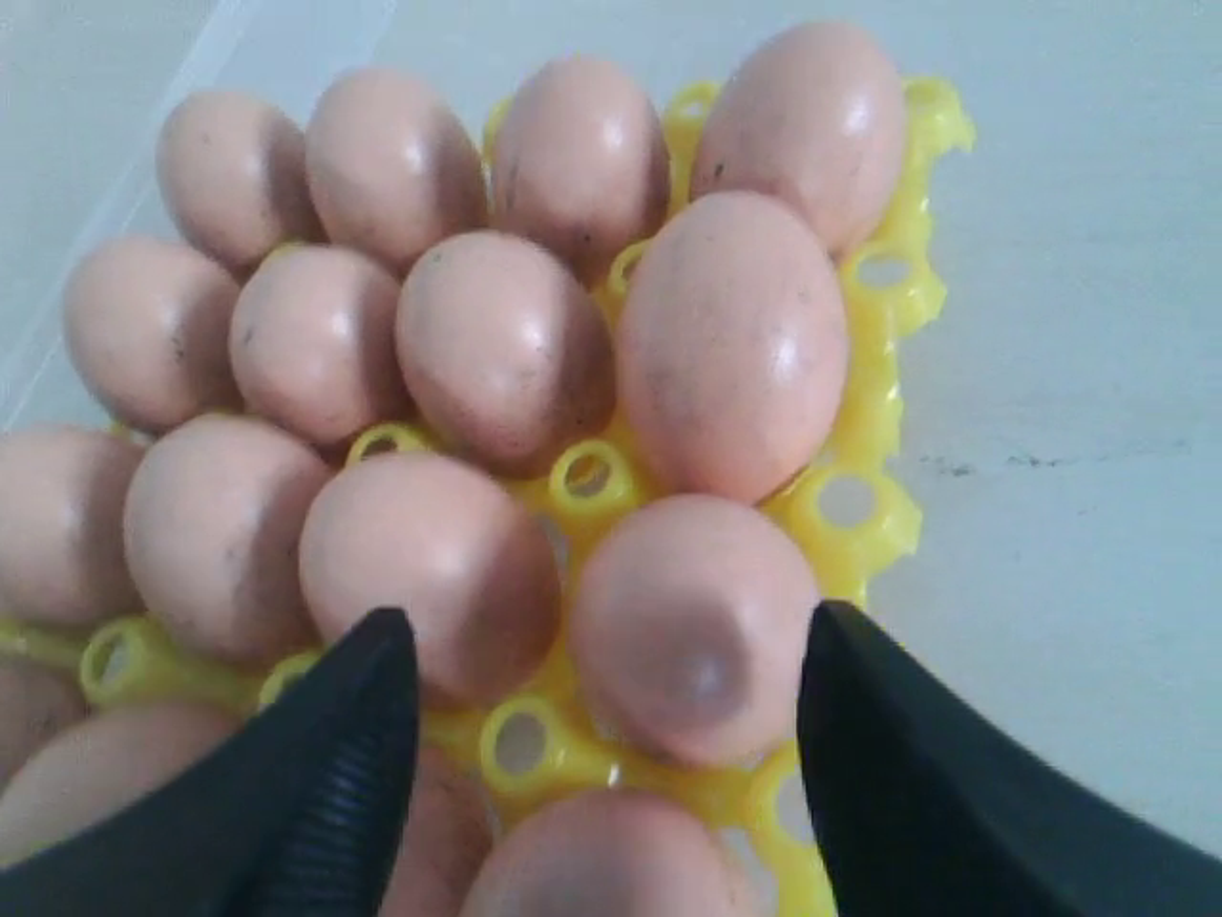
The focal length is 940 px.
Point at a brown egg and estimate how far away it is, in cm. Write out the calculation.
Pixel: (732, 348)
Edge pixels: (617, 347), (846, 347)
Span in the image = 846 - 617 = 229 px
Physical span ≈ 4.1 cm
Distance from the camera = focal length * physical span / span in the image = 940 * 4.1 / 229 = 16.8 cm
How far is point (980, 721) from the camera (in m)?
0.089
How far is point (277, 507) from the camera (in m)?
0.186
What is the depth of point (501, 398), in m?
0.179
